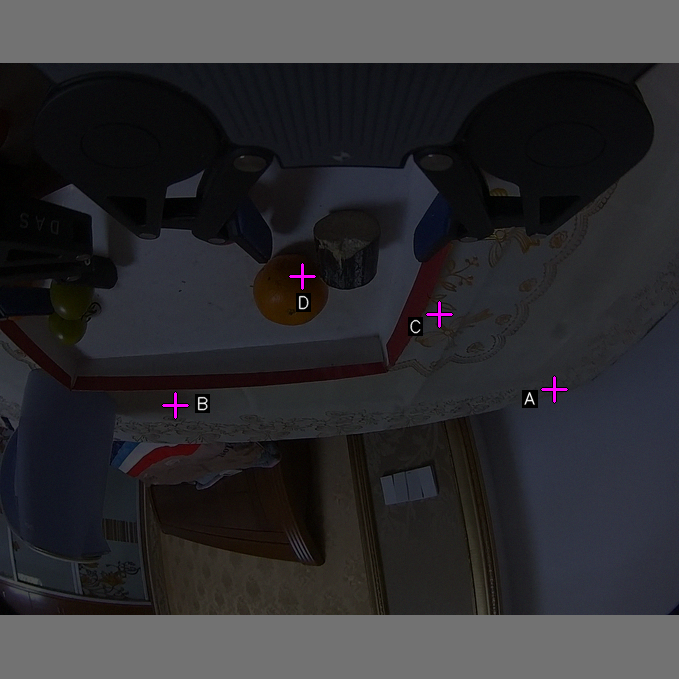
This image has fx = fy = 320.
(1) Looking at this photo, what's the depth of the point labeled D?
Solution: approx. 6.7 inches
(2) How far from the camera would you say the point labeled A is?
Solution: approx. 20.9 inches
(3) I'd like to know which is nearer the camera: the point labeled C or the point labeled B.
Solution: the point labeled C
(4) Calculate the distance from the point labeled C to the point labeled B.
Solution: approx. 13.2 inches
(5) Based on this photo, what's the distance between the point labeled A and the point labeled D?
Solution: approx. 23.3 inches
